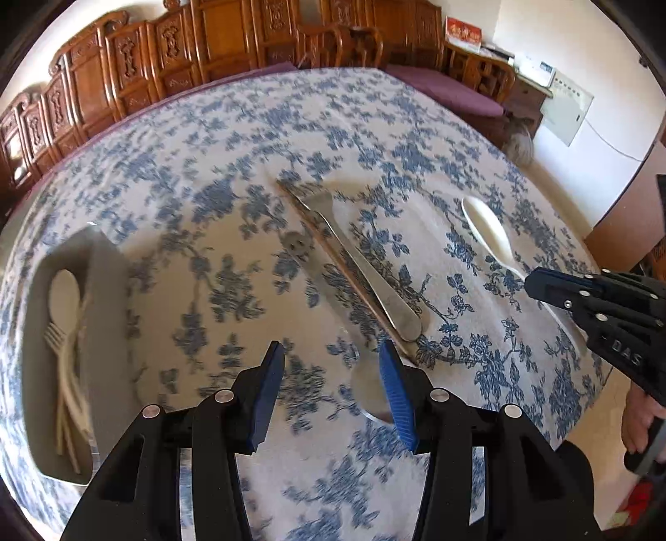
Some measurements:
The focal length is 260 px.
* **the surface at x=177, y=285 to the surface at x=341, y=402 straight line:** 0.154 metres
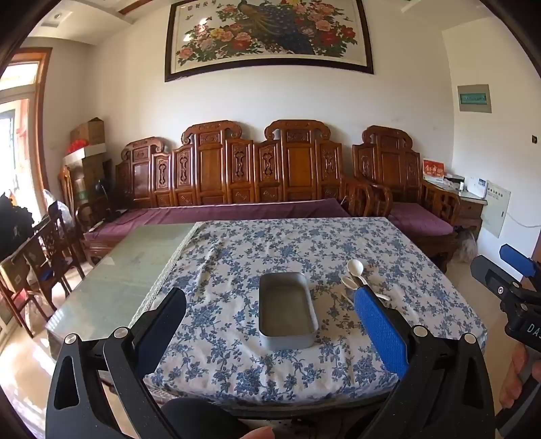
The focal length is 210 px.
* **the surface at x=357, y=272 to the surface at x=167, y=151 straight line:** 1.767 metres
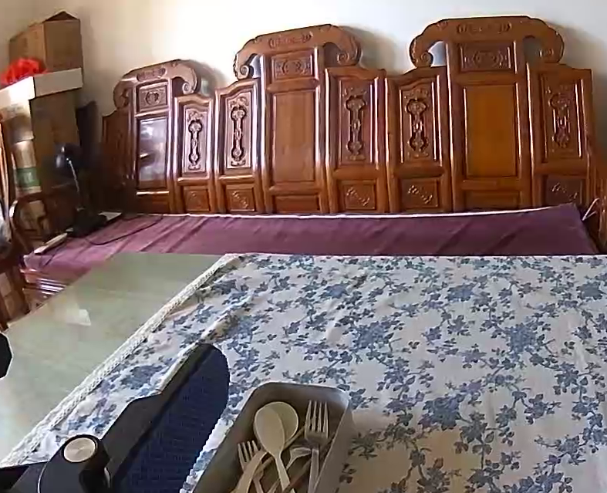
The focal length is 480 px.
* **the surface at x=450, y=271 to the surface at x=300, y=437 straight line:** 0.486 metres
